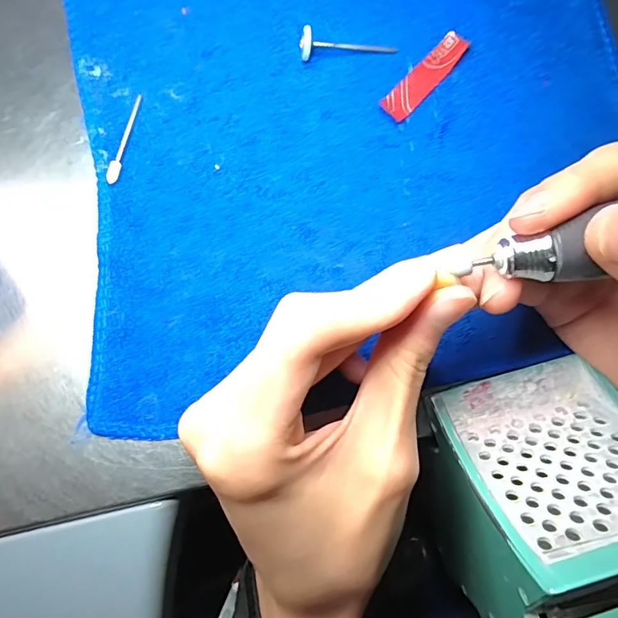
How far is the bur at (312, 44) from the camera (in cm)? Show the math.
Endpoints: (302, 29), (394, 53)
Physical span ≈ 4.6 cm
Apparent span = √((394 − 302)² + (53 − 29)²) = 95 px
Focal length ≈ 490 px
Distance = focal length × physical span / apparent span = 490 × 4.6 / 95 = 23.7 cm
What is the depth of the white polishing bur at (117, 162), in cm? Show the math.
Endpoints: (139, 94), (109, 185)
Physical span ≈ 4.6 cm
Apparent span = √((139 − 109)² + (185 − 94)²) = 96 px
Distance = focal length × physical span / apparent span = 490 × 4.6 / 96 = 23.5 cm
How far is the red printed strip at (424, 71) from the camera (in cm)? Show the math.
Endpoints: (463, 38), (388, 115)
Physical span ≈ 5.3 cm
Apparent span = √((463 − 388)² + (115 − 38)²) = 107 px
Distance = focal length × physical span / apparent span = 490 × 5.3 / 107 = 24.3 cm
